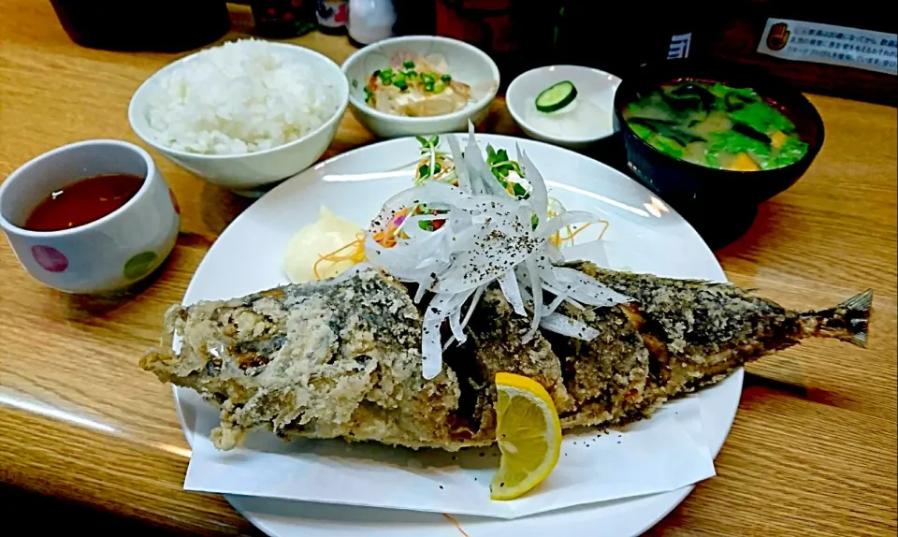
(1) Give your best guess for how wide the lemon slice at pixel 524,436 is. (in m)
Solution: 0.027
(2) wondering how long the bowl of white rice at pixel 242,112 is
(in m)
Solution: 0.124
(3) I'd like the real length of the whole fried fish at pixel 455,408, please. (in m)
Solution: 0.311
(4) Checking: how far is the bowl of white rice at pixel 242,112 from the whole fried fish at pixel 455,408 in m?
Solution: 0.217
